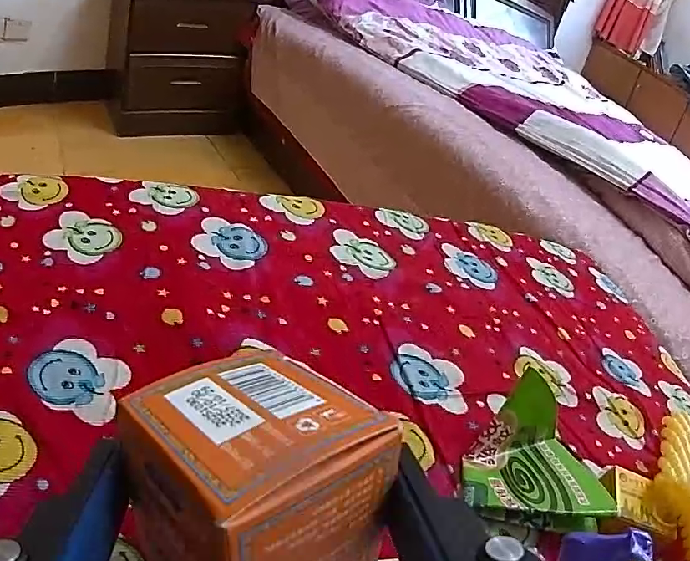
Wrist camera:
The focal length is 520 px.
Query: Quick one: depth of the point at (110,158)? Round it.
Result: 1.4 m from the camera.
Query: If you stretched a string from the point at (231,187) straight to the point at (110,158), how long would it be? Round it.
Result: It comes to 0.4 m.
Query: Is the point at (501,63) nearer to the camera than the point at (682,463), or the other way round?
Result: The point at (682,463) is in front.
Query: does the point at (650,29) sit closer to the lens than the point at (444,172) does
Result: nope
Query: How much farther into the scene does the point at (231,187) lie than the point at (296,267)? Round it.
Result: About 1.2 m.
